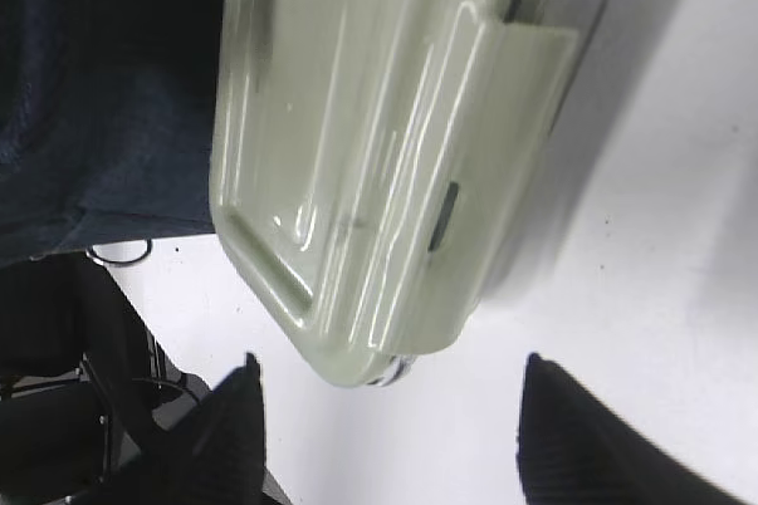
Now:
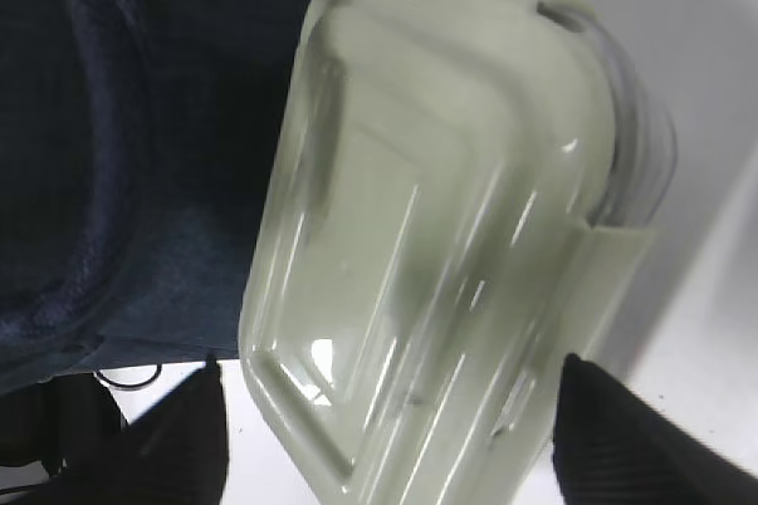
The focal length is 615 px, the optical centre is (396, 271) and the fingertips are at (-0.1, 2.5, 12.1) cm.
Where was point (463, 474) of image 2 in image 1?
[408, 290]
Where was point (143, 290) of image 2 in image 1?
[116, 158]
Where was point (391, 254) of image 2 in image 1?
[330, 83]
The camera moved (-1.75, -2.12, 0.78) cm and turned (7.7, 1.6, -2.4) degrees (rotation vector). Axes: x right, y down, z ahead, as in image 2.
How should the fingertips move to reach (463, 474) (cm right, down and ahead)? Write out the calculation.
Match in image 1: (408, 290)
Lens distortion: small
With the camera's turn undone = (408, 290) rotated by (-7.7, -1.6, 2.4) degrees = (388, 374)
Parallax in y = 374 − 474 = -100 px
Pixels from centre = 374 − 271 = 103 px
Depth = (focal length × move down − pixels from centre × move ahead) ÷ parallax = (615 × (-2.12) − 103 × 0.78) ÷ (-100) = (-1303.8 − 80.34) ÷ (-100) = -1384.14 ÷ (-100) = 13.8 cm
Right of the camera = (x − centre x) × depth ÷ focal length = (463 − 396) × 13.8 ÷ 615 = 1.5 cm
Down from the camera = (y − centre y) × depth ÷ focal length = (474 − 271) × 13.8 ÷ 615 = 4.6 cm
Offset = (right, down, depth) − fingertips = (1.5, 4.6, 13.8) − (-0.1, 2.5, 12.1) = (1.6, 2.1, 1.7) cm
Between the fingers? no
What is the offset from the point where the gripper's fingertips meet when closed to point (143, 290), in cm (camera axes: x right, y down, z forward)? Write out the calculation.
Match in image 1: (116, 158)
Lens distortion: small
With the camera's turn undone = (116, 158) rotated by (-7.7, -1.6, 2.4) degrees = (103, 229)
Parallax in y = 229 − 290 = -61 px
Pixels from centre = 229 − 271 = -42 px
Depth = (focal length × move down − pixels from centre × move ahead) ÷ parallax = (615 × (-2.12) − (-42) × 0.78) ÷ (-61) = (-1303.8 − (-32.76)) ÷ (-61) = -1271.04 ÷ (-61) = 20.8 cm
Right of the camera = (x − centre x) × depth ÷ focal length = (143 − 396) × 20.8 ÷ 615 = -8.6 cm
Down from the camera = (y − centre y) × depth ÷ focal length = (290 − 271) × 20.8 ÷ 615 = 0.6 cm
Offset = (right, down, depth) − fingertips = (-8.6, 0.6, 20.8) − (-0.1, 2.5, 12.1) = (-8.5, -1.9, 8.7) cm
Between the fingers? no
